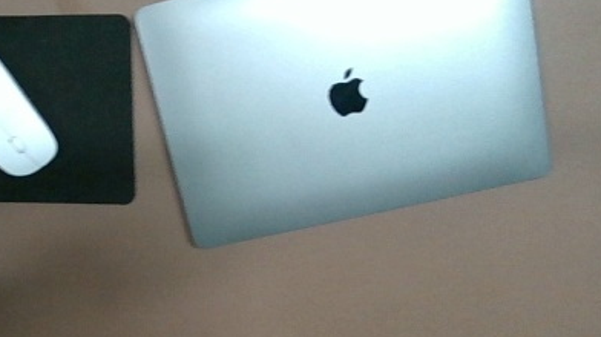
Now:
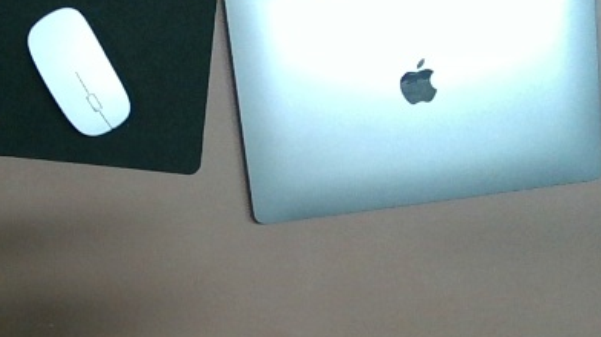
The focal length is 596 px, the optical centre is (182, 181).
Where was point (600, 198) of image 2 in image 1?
[549, 193]
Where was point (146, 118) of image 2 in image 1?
[74, 153]
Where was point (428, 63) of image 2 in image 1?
[356, 72]
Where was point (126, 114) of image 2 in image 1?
[53, 151]
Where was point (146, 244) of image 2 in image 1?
[91, 275]
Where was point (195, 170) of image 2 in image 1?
[130, 200]
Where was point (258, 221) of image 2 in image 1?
[198, 246]
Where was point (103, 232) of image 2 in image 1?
[48, 267]
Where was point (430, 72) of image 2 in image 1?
[358, 81]
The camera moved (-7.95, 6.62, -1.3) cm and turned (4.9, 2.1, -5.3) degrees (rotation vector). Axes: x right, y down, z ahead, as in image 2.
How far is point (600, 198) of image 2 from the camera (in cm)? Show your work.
Same point in image 1: (549, 193)
Lens distortion: small
Corrected for the turn = (549, 193) rotated by (-4.9, -2.1, 5.3) degrees = (517, 276)
Shift in x = 517 - 600 = -83 px
Pixels from centre = 517 - 182 = 335 px
Depth = (focal length * move right - pixels from centre * move ahead) / shift = (596 * (-7.95) - 335 * (-1.3)) / (-83) = (-4738.2 - (-435.5)) / (-83) = -4302.7 / (-83) = 51.8 cm
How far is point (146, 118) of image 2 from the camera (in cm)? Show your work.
Same point in image 1: (74, 153)
Lens distortion: small
Corrected for the turn = (74, 153) rotated by (-4.9, -2.1, 5.3) degrees = (52, 193)
Shift in x = 52 - 146 = -94 px
Pixels from centre = 52 - 182 = -130 px
Depth = (focal length * move right - pixels from centre * move ahead) / shift = (596 * (-7.95) - (-130) * (-1.3)) / (-94) = (-4738.2 - 169) / (-94) = -4907.2 / (-94) = 52.2 cm
